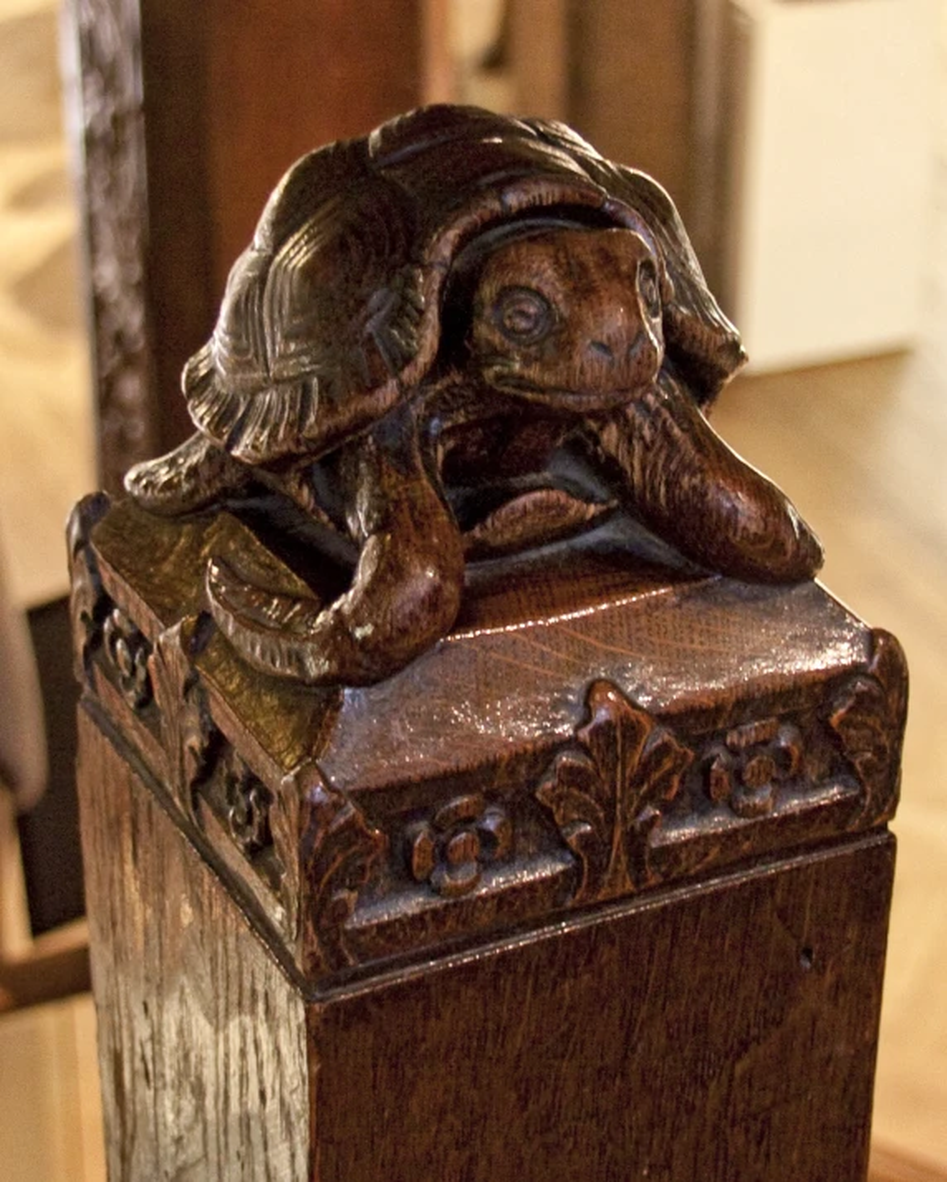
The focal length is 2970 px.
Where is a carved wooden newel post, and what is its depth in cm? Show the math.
Location: (475, 712)
Edge pixels: (418, 116), (517, 1176)
Apparent span = sqrt((517 - 418)^2 + (1176 - 116)^2) = 1065 px
True span ≈ 23.0 cm
Depth = focal length * true span / apparent span = 2970 * 23.0 / 1065 = 64.1 cm
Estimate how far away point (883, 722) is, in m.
0.658
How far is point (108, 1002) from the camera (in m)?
0.745
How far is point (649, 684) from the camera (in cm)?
63.4
